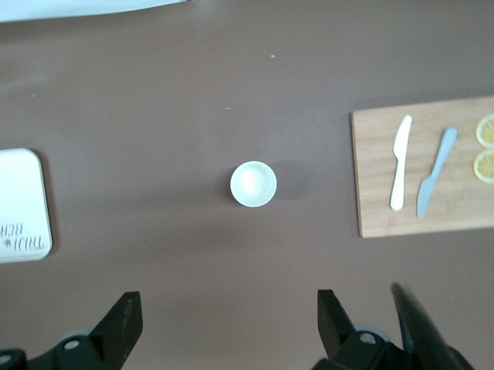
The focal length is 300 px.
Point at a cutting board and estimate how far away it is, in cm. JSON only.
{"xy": [461, 200], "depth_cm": 54.6}
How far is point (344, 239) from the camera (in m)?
0.57
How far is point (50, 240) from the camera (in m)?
0.59
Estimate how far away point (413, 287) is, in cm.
57.1
